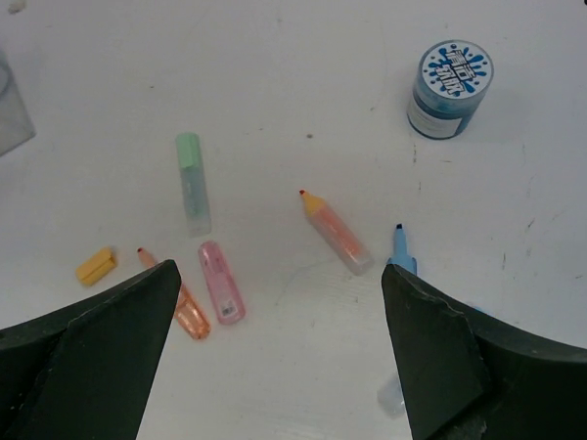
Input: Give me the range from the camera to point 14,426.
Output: 6.5 centimetres
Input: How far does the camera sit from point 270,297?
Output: 37.3 centimetres
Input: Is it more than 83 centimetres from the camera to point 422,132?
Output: no
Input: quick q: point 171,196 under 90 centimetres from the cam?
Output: yes
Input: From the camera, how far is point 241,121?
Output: 43.4 centimetres
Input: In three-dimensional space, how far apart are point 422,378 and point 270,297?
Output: 27.7 centimetres
